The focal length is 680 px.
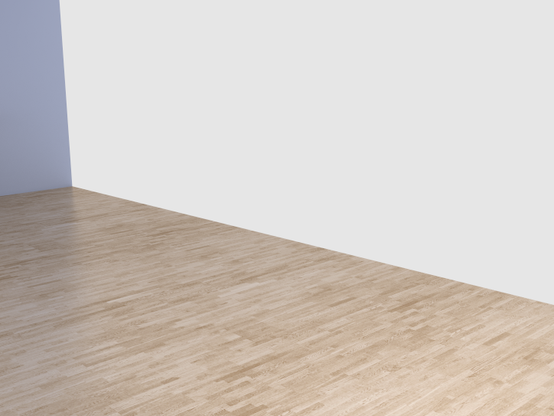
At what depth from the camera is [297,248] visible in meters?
4.49

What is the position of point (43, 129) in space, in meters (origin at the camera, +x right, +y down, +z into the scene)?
(-2.35, -0.78, 6.73)

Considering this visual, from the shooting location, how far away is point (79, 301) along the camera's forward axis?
349 cm

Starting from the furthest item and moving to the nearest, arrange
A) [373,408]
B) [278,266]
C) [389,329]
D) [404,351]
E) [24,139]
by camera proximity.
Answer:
[24,139]
[278,266]
[389,329]
[404,351]
[373,408]

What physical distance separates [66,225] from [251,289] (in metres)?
2.18

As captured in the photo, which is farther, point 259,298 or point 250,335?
point 259,298

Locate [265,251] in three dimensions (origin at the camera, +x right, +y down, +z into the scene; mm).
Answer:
(-73, 284, 4420)

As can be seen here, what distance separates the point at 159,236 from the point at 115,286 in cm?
116

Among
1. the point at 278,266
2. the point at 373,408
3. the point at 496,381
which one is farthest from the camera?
the point at 278,266

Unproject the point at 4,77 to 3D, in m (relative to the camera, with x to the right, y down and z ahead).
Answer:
(-2.60, -1.24, 6.39)

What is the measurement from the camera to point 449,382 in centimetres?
257

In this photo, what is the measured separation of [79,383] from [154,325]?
616 millimetres

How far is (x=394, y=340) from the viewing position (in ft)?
9.74

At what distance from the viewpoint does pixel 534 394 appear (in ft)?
8.14

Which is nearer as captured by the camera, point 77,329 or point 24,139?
point 77,329

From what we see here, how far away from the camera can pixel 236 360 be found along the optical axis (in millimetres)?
2776

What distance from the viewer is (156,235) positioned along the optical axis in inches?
192

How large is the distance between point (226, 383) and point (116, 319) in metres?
0.90

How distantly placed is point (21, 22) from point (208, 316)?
4442 mm

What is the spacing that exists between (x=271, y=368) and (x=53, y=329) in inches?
43.5

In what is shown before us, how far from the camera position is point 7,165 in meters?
6.53

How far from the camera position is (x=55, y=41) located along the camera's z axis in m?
6.69

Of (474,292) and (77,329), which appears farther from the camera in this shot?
(474,292)
